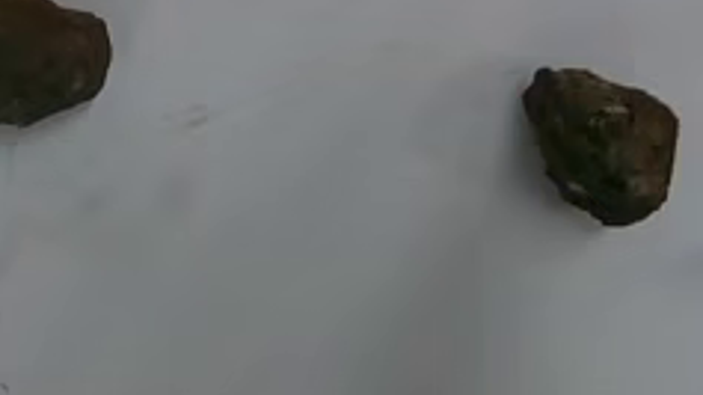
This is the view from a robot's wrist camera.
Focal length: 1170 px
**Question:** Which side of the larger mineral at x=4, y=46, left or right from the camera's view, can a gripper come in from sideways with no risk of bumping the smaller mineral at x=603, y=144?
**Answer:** left

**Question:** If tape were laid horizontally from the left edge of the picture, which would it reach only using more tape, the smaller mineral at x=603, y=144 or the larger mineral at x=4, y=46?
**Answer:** the smaller mineral

